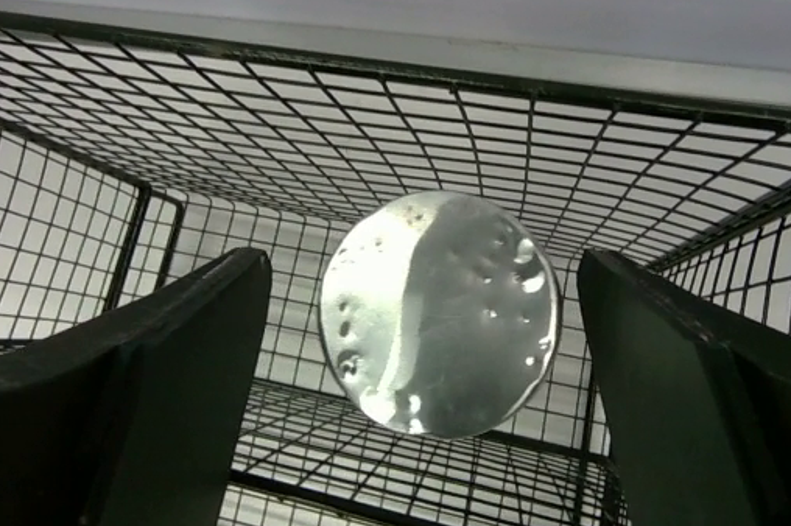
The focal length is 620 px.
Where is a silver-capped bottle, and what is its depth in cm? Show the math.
Pixel: (439, 312)
Edge pixels: (439, 192), (439, 436)
Size in pixels = 436 - 192 = 244 px
Physical size ~ 5.6 cm
Distance = focal length * physical size / size in pixels = 620 * 5.6 / 244 = 14.2 cm
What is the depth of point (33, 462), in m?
0.064
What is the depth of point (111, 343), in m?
0.085
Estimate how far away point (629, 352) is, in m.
0.114
